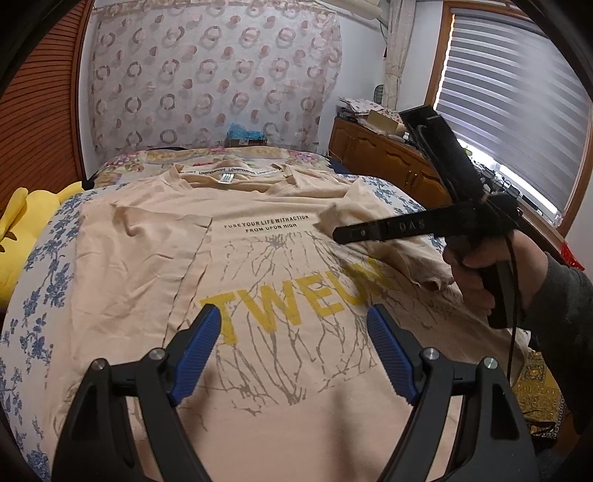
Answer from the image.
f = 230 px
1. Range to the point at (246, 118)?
I'd say 1.740 meters.
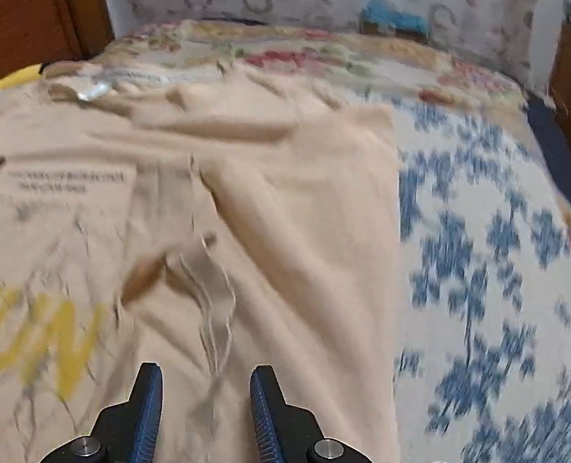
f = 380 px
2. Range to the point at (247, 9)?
I'd say 1.773 meters.
